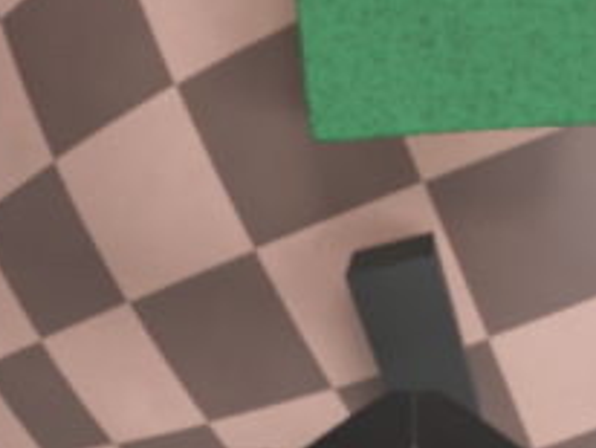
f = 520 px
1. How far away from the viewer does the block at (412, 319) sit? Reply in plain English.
Maybe 14.2 cm.
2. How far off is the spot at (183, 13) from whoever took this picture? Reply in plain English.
Looks like 14.7 cm.
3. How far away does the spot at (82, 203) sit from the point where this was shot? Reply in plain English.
Maybe 17.8 cm.
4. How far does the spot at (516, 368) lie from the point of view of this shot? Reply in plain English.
It's 16.1 cm away.
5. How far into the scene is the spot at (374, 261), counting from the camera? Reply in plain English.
Close to 14.5 cm.
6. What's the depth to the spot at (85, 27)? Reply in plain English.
I'd say 15.6 cm.
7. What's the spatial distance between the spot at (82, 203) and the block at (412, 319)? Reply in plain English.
roughly 12.0 cm
